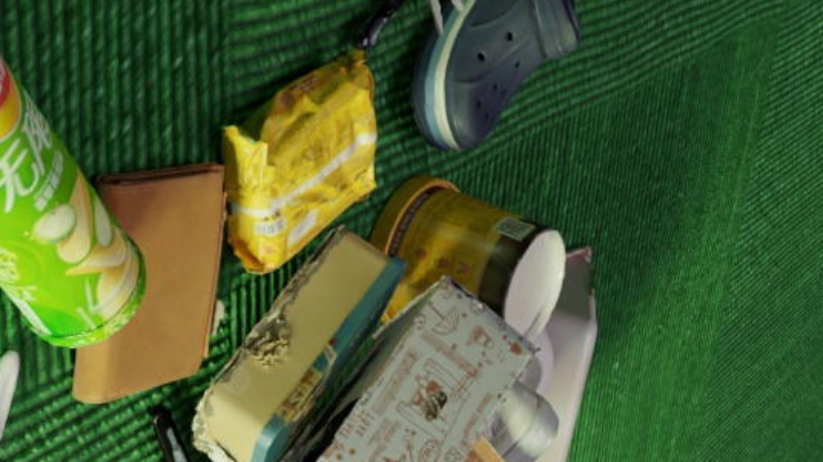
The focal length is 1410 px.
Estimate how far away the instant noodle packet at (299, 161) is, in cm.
89.3
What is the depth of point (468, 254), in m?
1.00
